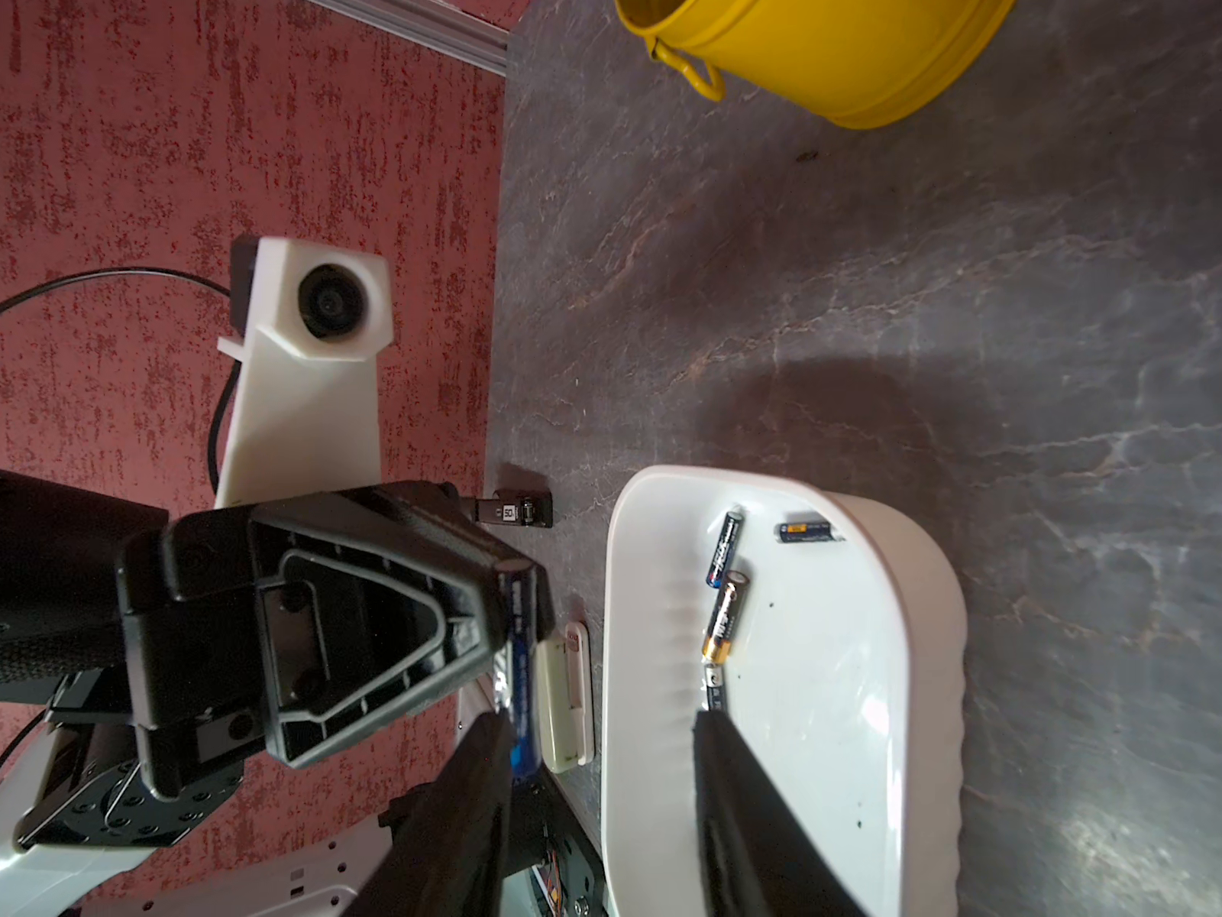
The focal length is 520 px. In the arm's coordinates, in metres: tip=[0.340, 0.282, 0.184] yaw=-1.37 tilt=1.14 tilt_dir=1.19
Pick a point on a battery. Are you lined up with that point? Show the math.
Battery: at (726, 545)
Where the gripper would land if it went straight down: (923, 653)
Error right in the picture ≈ -0.131 m
Error up in the picture ≈ 0.012 m
Picture right, in the arm's axes = (cos(yaw), sin(yaw)) = (cos(-1.37), sin(-1.37)) = (0.199, -0.980)
Picture up, in the arm's axes = (-sin(yaw), cos(yaw)) = (0.980, 0.199)
Move = error right · picture right + error up · picture up = -0.131 · (0.199, -0.980) + 0.012 · (0.980, 0.199) = (-0.014, 0.131) m
Target = tip + move = (0.340, 0.282) + (-0.014, 0.131) = (0.326, 0.413) m
Length of the move = √((-0.014)² + 0.131²) = 0.132 m
Lined up (within 0.02 m)? 0.132 ≥ 0.02, so no
